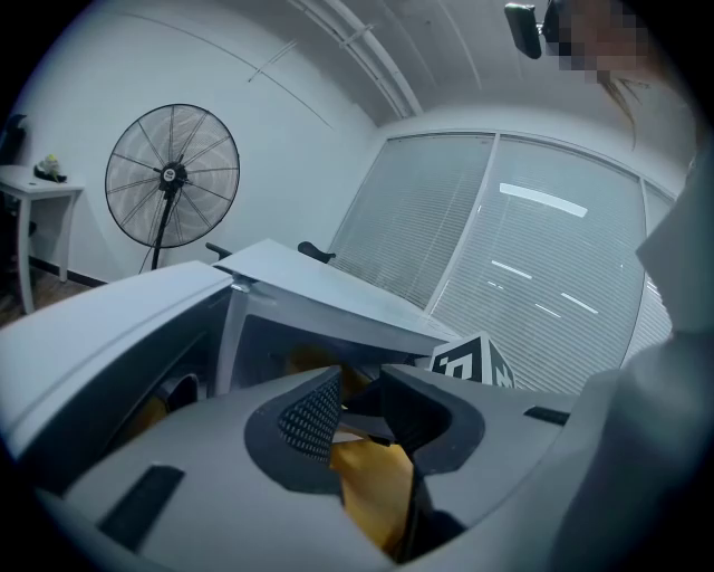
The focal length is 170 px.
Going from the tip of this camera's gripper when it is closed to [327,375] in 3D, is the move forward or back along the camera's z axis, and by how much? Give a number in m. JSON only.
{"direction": "back", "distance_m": 0.022}

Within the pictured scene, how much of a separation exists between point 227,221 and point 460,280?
1.661m

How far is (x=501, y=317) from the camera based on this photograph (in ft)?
2.229

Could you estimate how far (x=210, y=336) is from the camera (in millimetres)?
81

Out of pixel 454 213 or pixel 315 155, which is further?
pixel 315 155

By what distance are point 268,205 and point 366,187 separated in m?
0.900

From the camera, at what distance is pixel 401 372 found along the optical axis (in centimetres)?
8.1

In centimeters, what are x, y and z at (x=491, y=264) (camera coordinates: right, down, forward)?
(70.7, -10.4, 75.5)

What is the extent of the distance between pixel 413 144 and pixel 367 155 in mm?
506

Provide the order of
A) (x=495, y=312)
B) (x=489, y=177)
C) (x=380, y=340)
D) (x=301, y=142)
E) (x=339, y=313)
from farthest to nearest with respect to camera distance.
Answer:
(x=301, y=142) → (x=489, y=177) → (x=495, y=312) → (x=380, y=340) → (x=339, y=313)

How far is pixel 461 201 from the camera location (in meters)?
0.910

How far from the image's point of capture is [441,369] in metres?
0.132

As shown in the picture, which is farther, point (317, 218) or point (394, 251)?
point (317, 218)

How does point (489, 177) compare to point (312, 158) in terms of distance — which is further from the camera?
point (312, 158)

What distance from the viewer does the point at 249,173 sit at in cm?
104.4

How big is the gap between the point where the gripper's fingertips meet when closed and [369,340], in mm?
61

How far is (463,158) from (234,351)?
5.021 feet

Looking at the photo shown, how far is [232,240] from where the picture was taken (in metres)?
1.146

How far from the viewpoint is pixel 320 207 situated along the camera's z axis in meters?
1.455

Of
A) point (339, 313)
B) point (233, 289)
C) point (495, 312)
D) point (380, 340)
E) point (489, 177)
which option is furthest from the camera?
point (489, 177)

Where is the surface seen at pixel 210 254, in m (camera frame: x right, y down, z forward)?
(-1.138, -0.228, 1.046)

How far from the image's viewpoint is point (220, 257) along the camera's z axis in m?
0.927

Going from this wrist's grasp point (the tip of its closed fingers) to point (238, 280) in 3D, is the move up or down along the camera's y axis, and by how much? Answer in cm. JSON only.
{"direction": "up", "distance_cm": 5.5}

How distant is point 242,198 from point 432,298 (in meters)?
1.530

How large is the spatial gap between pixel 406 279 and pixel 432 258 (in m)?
0.207

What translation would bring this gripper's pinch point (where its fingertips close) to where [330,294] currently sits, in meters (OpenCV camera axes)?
(-0.036, -0.043, 0.060)

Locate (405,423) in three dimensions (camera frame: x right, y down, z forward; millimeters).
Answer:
(24, 71, 69)
